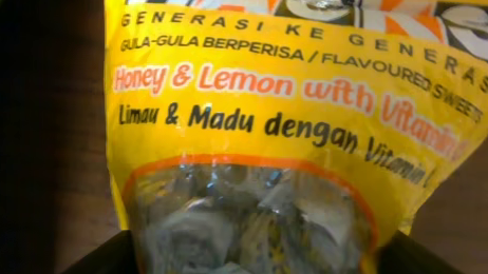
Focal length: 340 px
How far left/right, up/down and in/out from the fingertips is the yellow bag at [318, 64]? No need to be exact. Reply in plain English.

The displacement from the fingertips to the yellow bag in the end-effector frame is 0.01 m right, 0.05 m up and 0.00 m forward.

